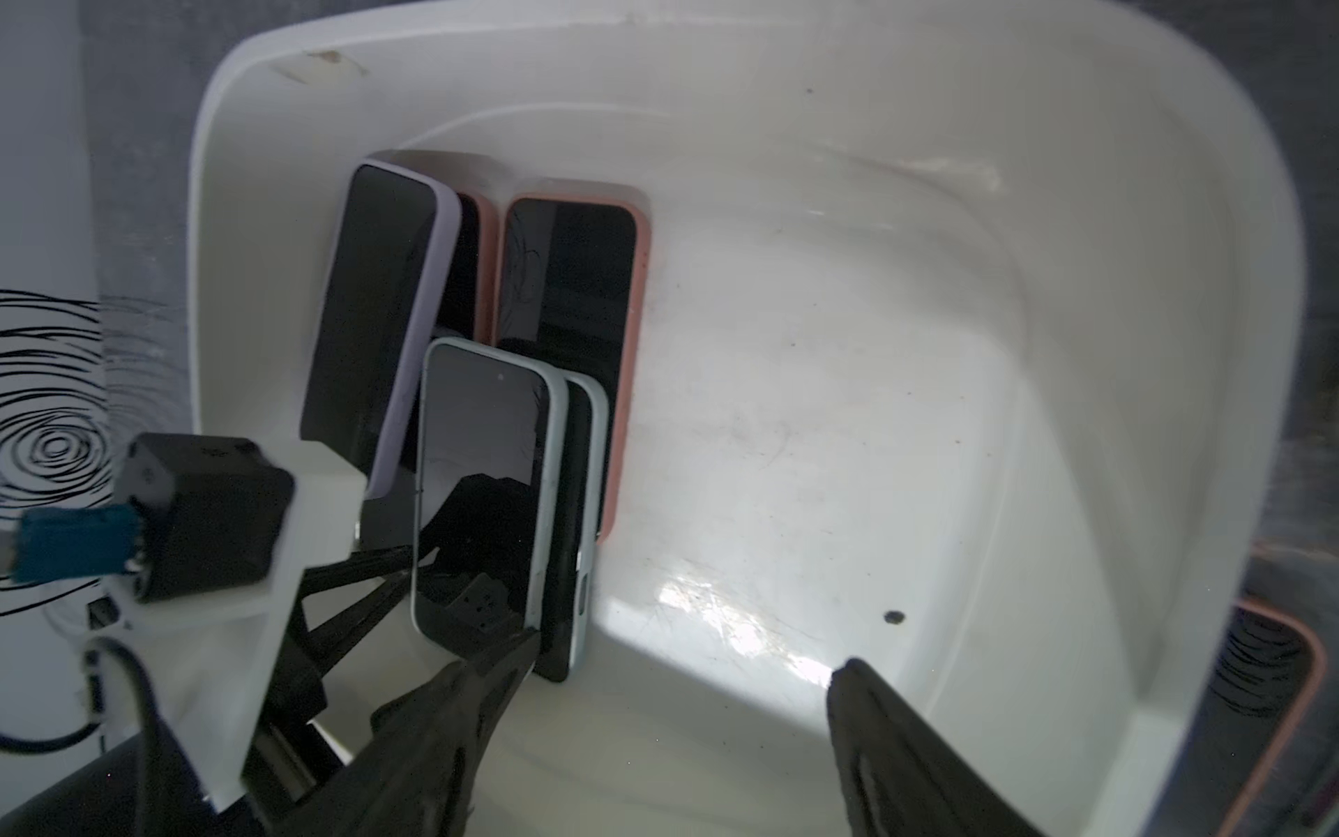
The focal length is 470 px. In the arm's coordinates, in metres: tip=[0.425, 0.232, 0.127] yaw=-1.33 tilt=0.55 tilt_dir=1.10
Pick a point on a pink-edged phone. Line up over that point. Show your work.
Pink-edged phone: pixel (574, 248)
Where the gripper would land: (772, 520)
Error right in the image ≈ -0.086 m
Error up in the image ≈ 0.107 m
Image right, in the arm's axes = (cos(yaw), sin(yaw)) = (cos(-1.33), sin(-1.33)) = (0.238, -0.971)
Image up, in the arm's axes = (-sin(yaw), cos(yaw)) = (0.971, 0.238)
Move = error right * image right + error up * image up = -0.086 * (0.238, -0.971) + 0.107 * (0.971, 0.238) = (0.083, 0.109) m
Goal = tip + move = (0.425, 0.232) + (0.083, 0.109) = (0.508, 0.341) m
Distance to move = sqrt(0.083^2 + 0.109^2) = 0.137 m
Lined up before the move (within 0.02 m)? 0.137 >= 0.02, so no
